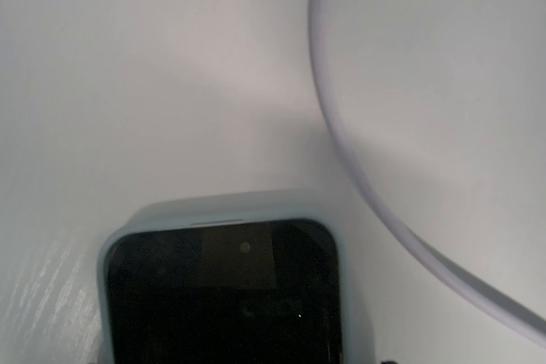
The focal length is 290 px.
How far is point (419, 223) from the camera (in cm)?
9.4
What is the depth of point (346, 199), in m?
0.093
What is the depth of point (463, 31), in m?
0.089
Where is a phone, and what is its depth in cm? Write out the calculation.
Pixel: (221, 296)
Edge pixels: (106, 339), (342, 327)
Size in pixels = √((342 − 106)² + (339 − 327)²) = 236 px
Actual size ≈ 7.4 cm
Depth = focal length × actual size ÷ size in pixels = 290 × 7.4 ÷ 236 = 9.1 cm
